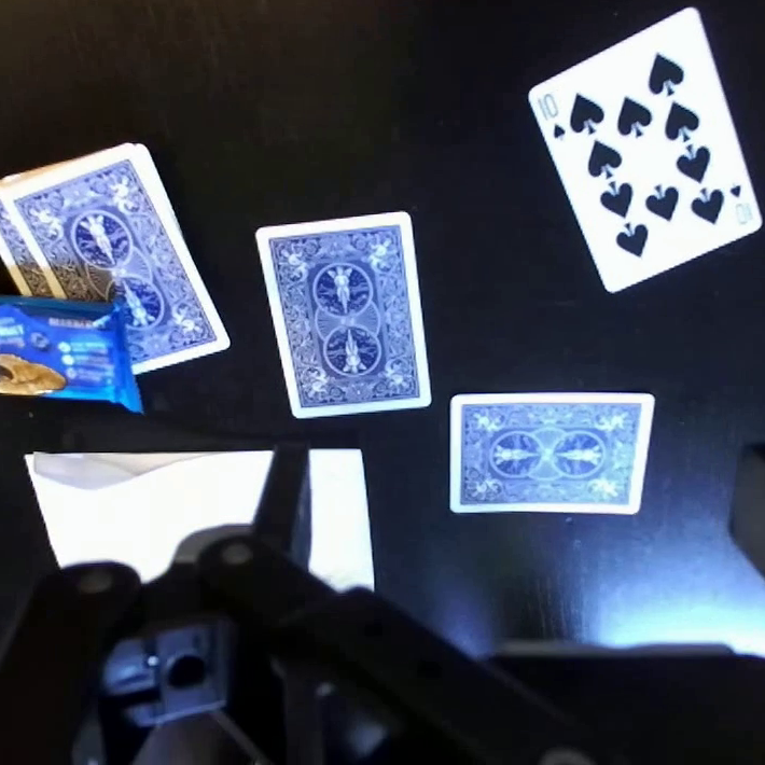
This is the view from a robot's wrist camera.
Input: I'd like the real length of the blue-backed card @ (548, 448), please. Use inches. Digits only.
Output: 3.5
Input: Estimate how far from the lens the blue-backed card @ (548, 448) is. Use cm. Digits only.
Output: 36.9
